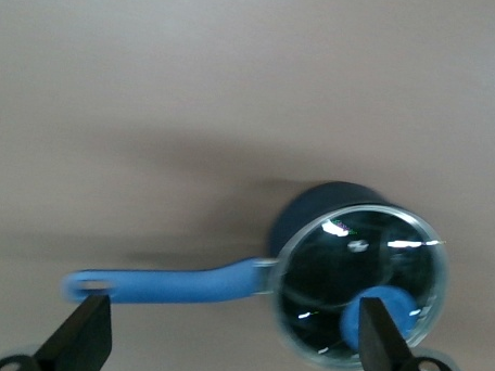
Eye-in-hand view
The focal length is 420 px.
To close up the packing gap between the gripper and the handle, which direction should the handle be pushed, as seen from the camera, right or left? right
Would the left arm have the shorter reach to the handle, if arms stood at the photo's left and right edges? yes
